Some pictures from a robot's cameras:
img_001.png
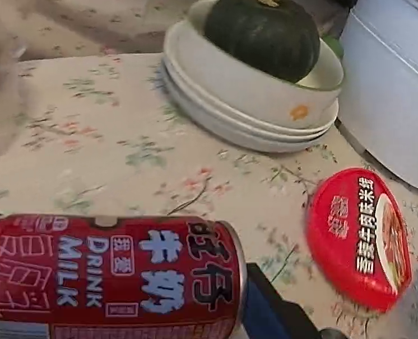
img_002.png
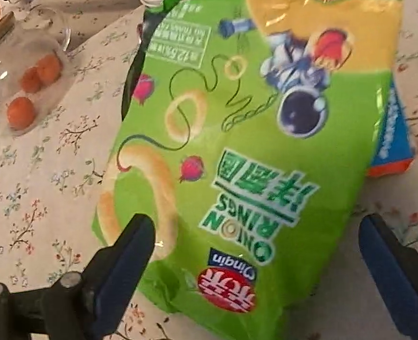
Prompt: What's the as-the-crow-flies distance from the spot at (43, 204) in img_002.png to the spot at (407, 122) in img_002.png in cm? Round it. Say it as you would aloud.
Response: Twenty-nine centimetres.

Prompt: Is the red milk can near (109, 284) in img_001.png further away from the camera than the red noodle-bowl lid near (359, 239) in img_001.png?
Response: Nope.

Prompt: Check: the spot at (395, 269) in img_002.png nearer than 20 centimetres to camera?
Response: Yep.

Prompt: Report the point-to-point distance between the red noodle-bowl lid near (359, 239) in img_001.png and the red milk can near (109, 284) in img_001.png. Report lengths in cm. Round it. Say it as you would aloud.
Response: Twenty centimetres.

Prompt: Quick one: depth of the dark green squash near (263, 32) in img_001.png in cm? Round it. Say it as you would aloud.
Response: Twenty-five centimetres.

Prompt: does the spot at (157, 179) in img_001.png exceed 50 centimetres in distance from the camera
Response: Nope.

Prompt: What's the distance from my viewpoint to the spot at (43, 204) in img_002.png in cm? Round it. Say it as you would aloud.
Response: Twenty-four centimetres.

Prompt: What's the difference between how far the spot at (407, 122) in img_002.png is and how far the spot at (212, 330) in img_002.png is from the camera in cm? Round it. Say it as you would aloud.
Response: Three centimetres.

